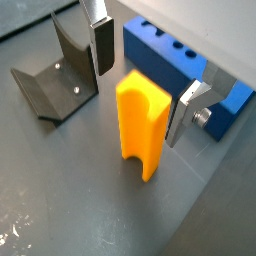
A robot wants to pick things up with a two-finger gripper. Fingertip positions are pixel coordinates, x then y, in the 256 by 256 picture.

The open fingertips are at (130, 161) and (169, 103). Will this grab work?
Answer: Yes

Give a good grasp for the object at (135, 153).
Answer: [[106, 113], [179, 126]]

